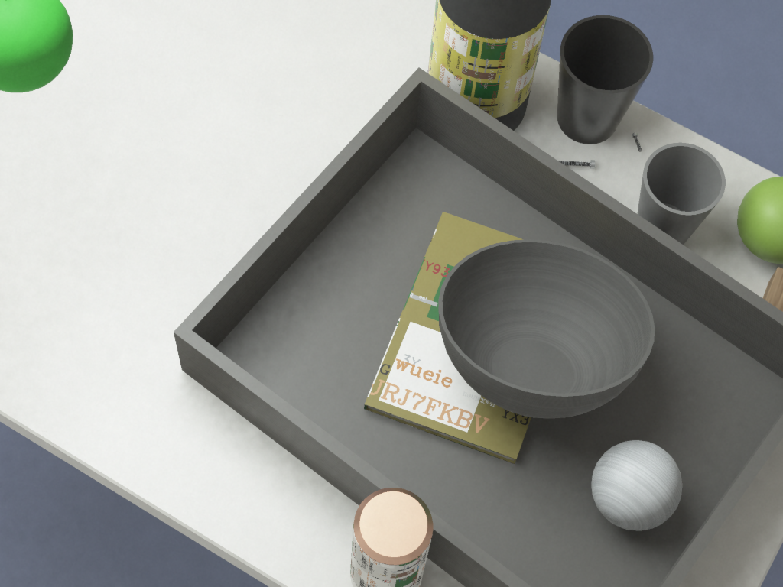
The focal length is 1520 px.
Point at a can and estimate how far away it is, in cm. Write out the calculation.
Position in the image: (390, 539)
Endpoints: (352, 535), (430, 540)
Size in the image = sqrt((430 - 352)**2 + (540 - 535)**2) = 78 px
Physical size ~ 5.2 cm
Depth = focal length * physical size / size in the image = 1520 * 5.2 / 78 = 101.3 cm
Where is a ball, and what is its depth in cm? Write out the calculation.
Position in the image: (636, 485)
Endpoints: (604, 453), (668, 517)
Size in the image = sqrt((668 - 604)**2 + (517 - 453)**2) = 91 px
Physical size ~ 6.5 cm
Depth = focal length * physical size / size in the image = 1520 * 6.5 / 91 = 108.6 cm
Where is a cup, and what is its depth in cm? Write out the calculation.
Position in the image: (680, 189)
Endpoints: (654, 224), (704, 149)
Size in the image = sqrt((704 - 654)**2 + (224 - 149)**2) = 90 px
Physical size ~ 7.1 cm
Depth = focal length * physical size / size in the image = 1520 * 7.1 / 90 = 119.9 cm
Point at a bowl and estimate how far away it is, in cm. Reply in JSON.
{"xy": [544, 327], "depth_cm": 119.7}
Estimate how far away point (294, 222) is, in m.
1.168
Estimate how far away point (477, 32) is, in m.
1.143
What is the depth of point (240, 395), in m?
1.132
